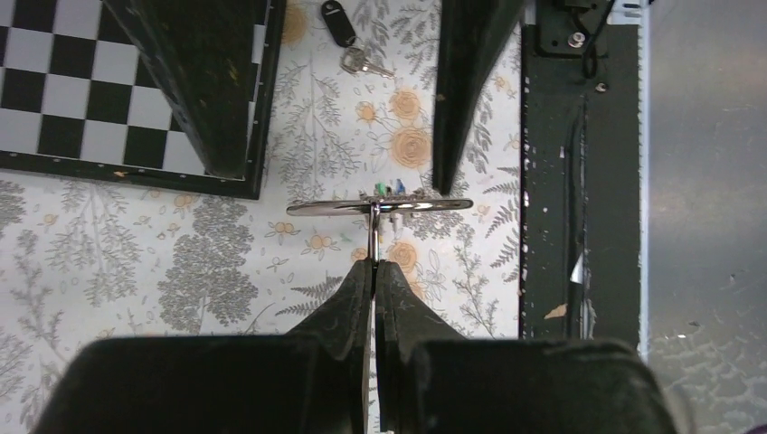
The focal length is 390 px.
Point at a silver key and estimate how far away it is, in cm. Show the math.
Location: (355, 63)
Opposite edges: (344, 55), (389, 77)
Size in pixels = sqrt((389 - 344)^2 + (77 - 55)^2) = 50 px
Real size ≈ 4.9 cm
Distance from the camera = focal length * real size / size in pixels = 390 * 4.9 / 50 = 38.2 cm
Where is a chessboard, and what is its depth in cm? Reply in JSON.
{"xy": [89, 126], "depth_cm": 33.7}
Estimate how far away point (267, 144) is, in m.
0.362
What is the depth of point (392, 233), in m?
0.373
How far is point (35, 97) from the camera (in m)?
0.335
